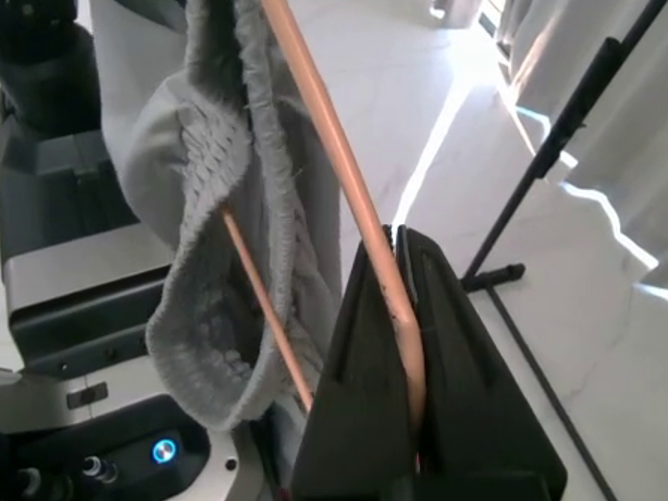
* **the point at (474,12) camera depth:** 1.98 meters.
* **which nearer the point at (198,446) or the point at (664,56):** The point at (198,446).
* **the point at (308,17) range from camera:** 1.97 meters.
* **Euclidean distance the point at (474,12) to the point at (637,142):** 0.94 meters.
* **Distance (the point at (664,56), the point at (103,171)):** 1.43 meters.
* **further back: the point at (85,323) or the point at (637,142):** The point at (637,142).
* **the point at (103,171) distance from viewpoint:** 0.46 meters.
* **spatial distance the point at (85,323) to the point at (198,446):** 0.14 meters.
